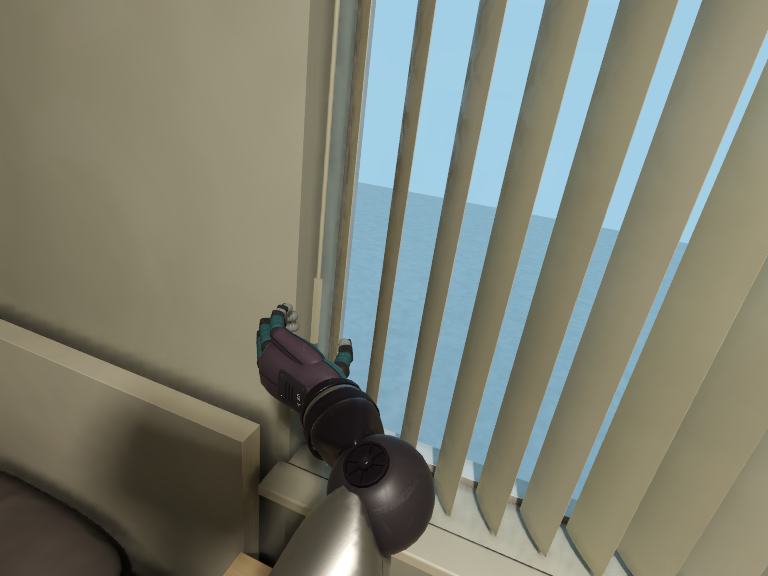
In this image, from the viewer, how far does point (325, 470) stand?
777mm

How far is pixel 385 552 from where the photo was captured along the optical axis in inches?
10.05

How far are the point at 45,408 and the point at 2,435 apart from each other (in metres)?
0.267

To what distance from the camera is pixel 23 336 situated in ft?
2.881

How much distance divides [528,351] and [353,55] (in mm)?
532

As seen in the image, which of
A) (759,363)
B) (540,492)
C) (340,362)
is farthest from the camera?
(540,492)

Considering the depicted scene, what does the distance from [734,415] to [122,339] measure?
3.467ft

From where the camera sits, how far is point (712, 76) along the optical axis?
1.354 ft

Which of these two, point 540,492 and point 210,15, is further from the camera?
point 540,492

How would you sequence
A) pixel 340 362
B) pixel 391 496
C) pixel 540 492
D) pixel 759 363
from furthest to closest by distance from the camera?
pixel 540 492 > pixel 759 363 > pixel 340 362 > pixel 391 496

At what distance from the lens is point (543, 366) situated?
0.559m

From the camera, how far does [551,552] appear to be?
67.9cm

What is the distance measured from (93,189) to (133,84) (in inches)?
8.84

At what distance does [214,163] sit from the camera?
62.4 centimetres

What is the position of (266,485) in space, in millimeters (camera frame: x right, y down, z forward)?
(-214, 360, 729)

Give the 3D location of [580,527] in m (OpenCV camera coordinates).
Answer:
(0.326, 0.397, 0.663)

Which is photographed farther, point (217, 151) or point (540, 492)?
point (540, 492)

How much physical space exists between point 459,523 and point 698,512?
0.355 metres

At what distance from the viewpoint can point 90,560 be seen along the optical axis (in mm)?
858

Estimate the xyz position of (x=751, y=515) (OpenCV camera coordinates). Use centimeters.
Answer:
(49.7, 30.8, 54.1)

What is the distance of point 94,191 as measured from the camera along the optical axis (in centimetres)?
73.8

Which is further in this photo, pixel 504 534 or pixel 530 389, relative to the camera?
pixel 504 534

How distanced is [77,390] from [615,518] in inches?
39.56
